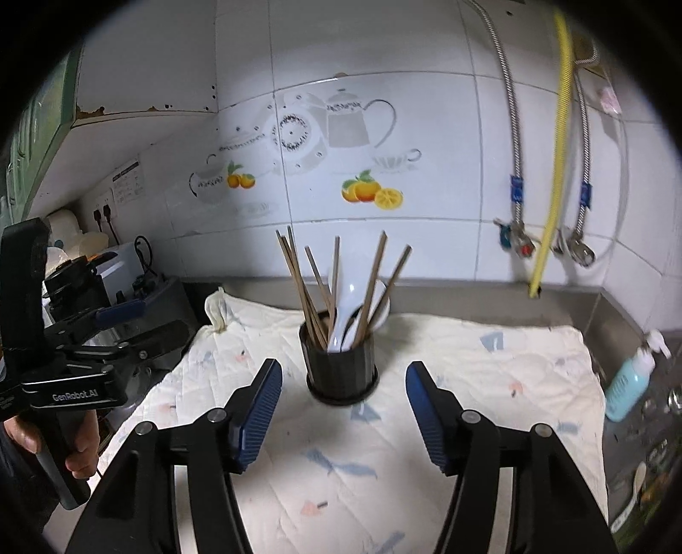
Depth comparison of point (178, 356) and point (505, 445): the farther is point (178, 356).
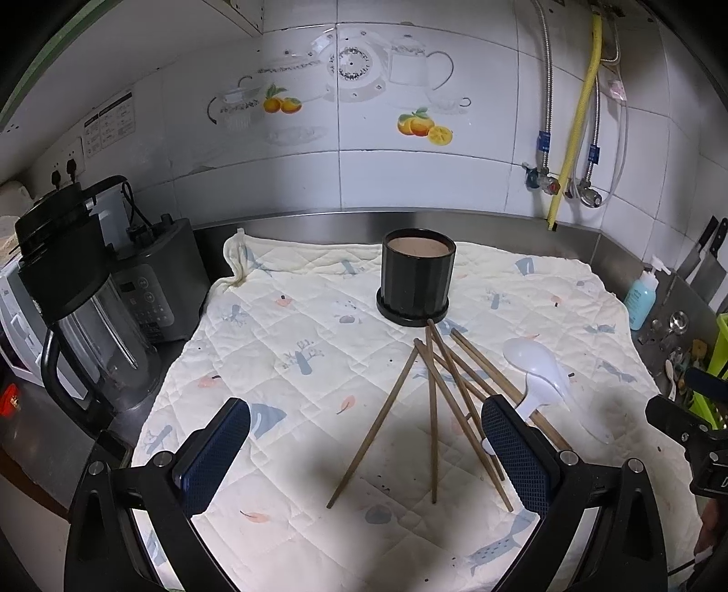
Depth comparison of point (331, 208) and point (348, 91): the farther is point (331, 208).
